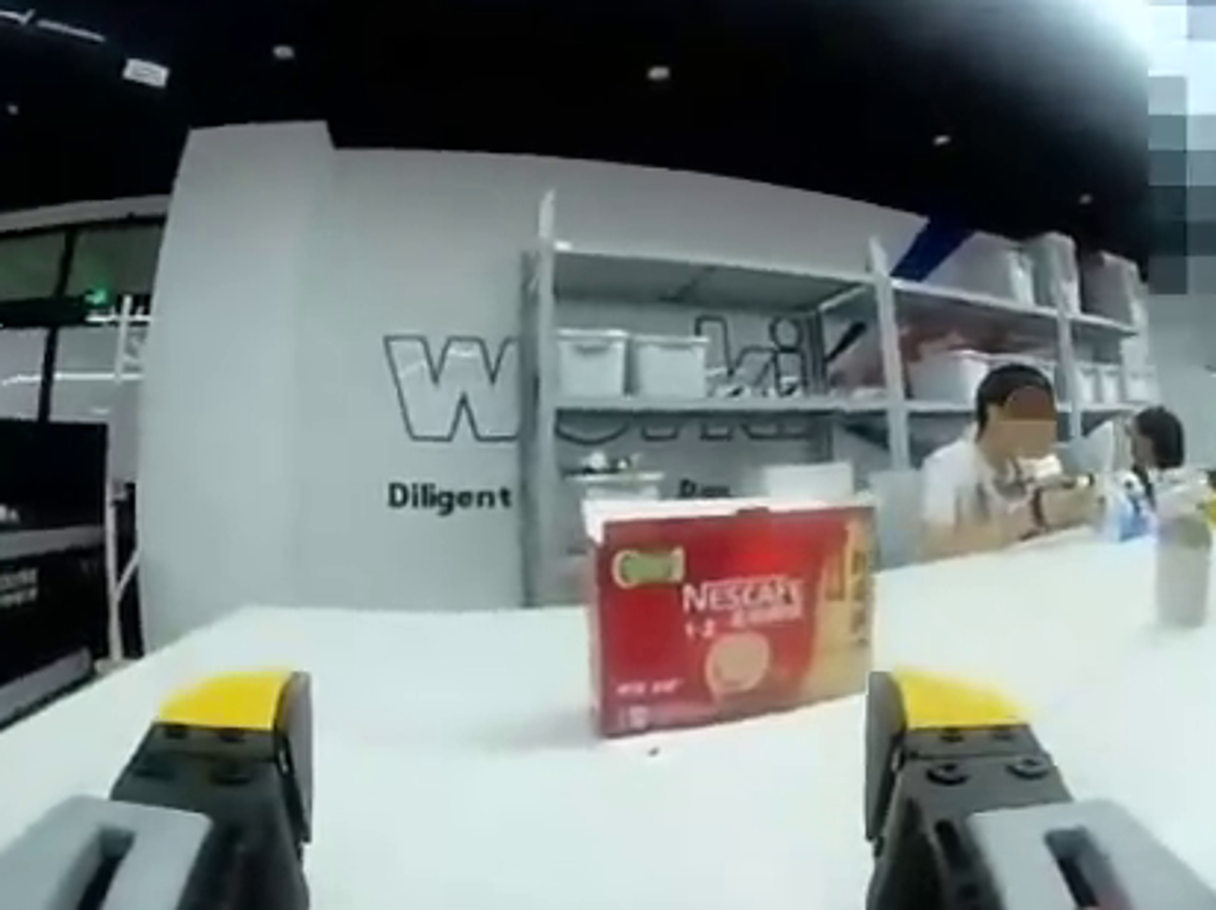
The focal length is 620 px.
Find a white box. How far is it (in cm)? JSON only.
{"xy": [666, 360], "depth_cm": 228.9}
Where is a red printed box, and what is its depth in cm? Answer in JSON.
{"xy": [725, 616], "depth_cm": 44.5}
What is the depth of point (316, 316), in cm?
246.6
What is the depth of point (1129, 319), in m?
3.37
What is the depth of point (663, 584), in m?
0.44
